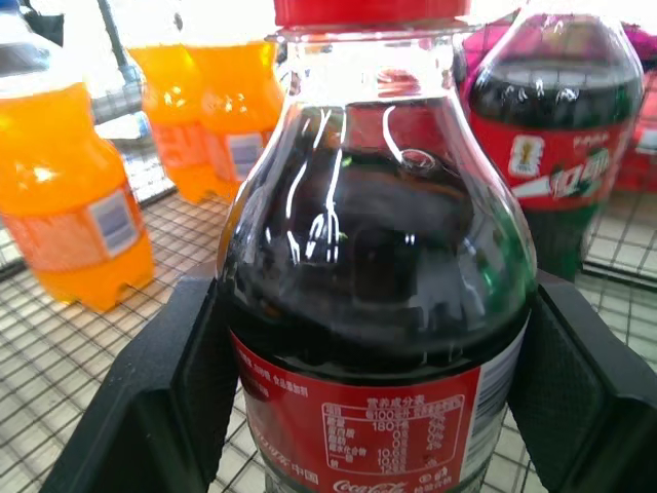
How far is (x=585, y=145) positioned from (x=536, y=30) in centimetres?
4.9

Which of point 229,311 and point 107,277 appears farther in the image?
point 107,277

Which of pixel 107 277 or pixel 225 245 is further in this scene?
pixel 107 277

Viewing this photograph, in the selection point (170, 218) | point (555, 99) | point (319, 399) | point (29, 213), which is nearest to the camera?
point (319, 399)

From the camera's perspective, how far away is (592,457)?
60mm

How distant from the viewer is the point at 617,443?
0.057 meters

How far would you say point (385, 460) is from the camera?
6.4 cm

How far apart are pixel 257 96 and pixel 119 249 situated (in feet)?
0.427

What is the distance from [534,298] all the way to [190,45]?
10.25 inches

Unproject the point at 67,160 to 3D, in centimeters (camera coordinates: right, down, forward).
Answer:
(-12.9, -4.3, 20.3)

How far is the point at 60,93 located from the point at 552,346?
22.8 centimetres

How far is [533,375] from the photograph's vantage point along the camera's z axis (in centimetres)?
7.2

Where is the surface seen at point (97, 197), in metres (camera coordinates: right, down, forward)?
(-0.121, -0.026, 0.215)

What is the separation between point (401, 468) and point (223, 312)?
39 millimetres

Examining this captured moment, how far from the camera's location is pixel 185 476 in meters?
0.063

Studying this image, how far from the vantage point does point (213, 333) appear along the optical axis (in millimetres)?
70

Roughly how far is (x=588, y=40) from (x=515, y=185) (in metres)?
0.058

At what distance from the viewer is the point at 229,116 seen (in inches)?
10.67

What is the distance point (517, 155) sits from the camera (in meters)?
0.161

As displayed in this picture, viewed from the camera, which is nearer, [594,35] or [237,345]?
[237,345]

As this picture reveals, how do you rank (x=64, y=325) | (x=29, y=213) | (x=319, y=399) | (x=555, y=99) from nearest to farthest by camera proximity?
1. (x=319, y=399)
2. (x=555, y=99)
3. (x=29, y=213)
4. (x=64, y=325)

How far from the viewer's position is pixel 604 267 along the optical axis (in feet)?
0.804

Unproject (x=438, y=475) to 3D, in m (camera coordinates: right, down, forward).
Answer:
(0.019, 0.038, 0.067)
